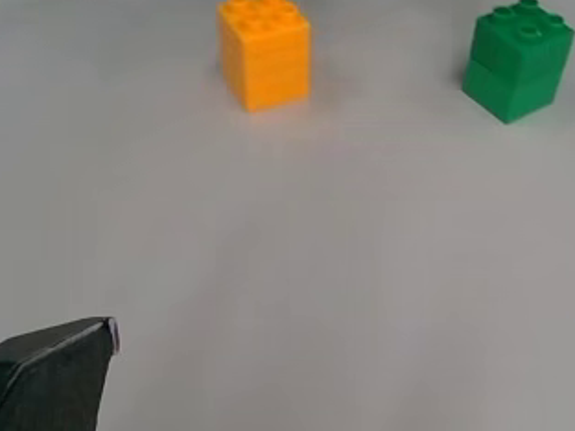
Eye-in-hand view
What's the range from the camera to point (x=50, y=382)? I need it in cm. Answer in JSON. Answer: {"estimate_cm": 7.8}
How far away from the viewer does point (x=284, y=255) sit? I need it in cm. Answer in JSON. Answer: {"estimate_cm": 26.1}
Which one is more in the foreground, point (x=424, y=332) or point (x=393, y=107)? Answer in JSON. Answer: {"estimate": "point (x=424, y=332)"}
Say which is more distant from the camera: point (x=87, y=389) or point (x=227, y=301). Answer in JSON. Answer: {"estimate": "point (x=227, y=301)"}
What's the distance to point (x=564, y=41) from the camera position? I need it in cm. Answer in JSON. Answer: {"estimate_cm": 30.3}
